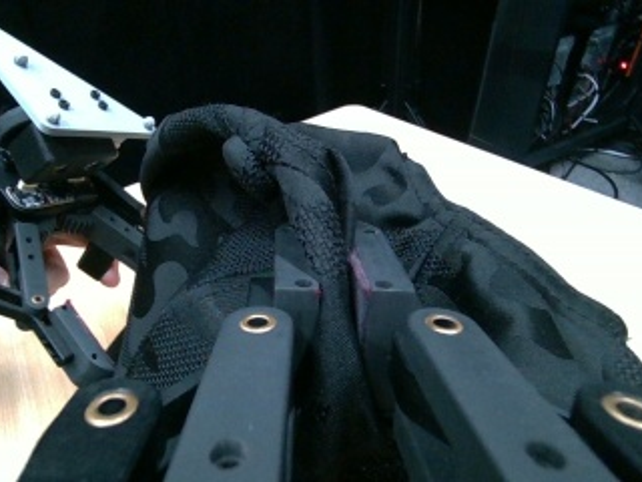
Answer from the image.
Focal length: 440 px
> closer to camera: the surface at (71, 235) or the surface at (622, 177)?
The surface at (71, 235).
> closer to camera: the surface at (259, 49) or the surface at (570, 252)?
The surface at (570, 252).
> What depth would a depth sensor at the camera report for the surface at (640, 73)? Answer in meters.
Close to 1.64 metres.
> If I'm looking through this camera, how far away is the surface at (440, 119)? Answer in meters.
Looks like 1.61 metres.
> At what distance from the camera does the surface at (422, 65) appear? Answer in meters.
1.53 metres.
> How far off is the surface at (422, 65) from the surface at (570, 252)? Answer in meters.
roughly 1.30 metres
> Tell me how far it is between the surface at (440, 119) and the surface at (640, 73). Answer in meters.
Somewhere around 0.73 metres.
